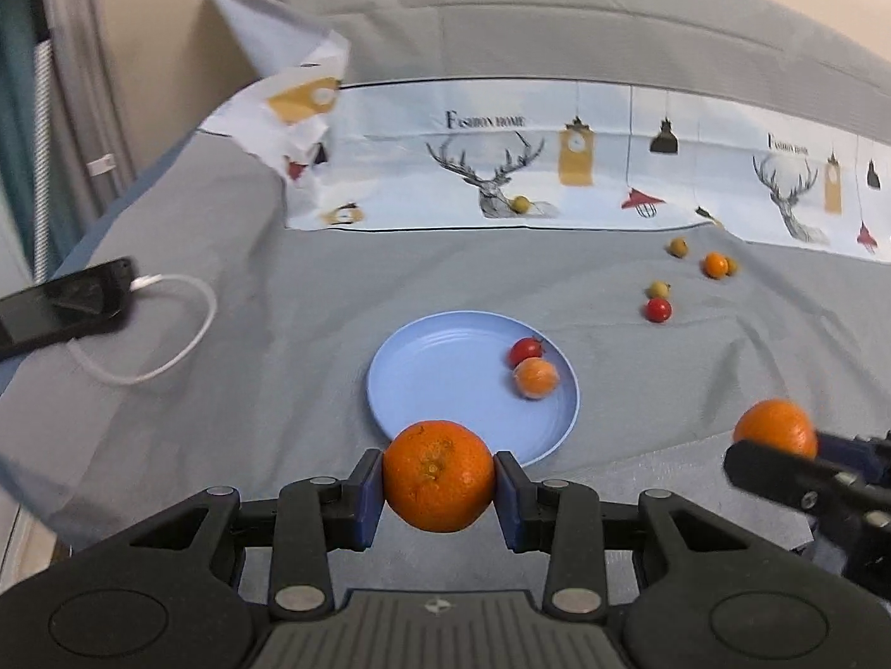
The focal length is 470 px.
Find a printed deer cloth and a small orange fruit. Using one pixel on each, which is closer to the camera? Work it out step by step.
Printed deer cloth: at (446, 154), depth ≈ 71.8 cm
Small orange fruit: at (537, 379), depth ≈ 42.9 cm
Compare the depths: 42.9 < 71.8
Answer: small orange fruit
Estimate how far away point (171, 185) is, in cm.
42.1
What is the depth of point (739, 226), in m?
0.697
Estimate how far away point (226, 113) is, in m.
0.524
